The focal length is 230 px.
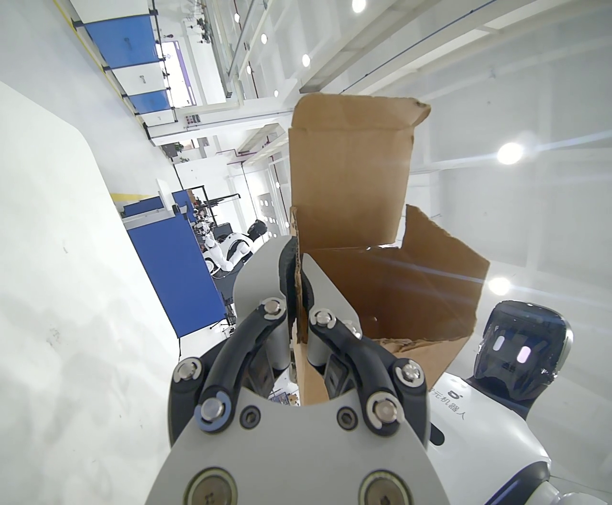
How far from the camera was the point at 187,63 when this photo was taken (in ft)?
17.909

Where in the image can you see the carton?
(350, 191)

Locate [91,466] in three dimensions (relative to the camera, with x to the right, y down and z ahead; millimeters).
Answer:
(-207, 209, 202)

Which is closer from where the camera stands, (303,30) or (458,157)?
(458,157)

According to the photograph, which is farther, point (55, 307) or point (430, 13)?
point (430, 13)

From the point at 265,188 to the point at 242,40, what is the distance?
11.980 feet

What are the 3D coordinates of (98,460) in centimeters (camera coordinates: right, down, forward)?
(-21.0, 21.3, 21.5)

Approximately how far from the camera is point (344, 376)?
7.8cm

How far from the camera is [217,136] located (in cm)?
677.1

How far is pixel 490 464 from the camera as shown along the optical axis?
0.304 meters

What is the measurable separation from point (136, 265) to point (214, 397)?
60.7cm

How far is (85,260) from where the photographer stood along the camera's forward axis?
345 mm

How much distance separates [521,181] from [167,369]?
15.149 feet

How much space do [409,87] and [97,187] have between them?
5152mm

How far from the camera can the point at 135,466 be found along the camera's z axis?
269mm

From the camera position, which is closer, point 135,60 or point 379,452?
point 379,452

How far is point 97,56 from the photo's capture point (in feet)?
10.331

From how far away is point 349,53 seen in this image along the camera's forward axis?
4.117 meters
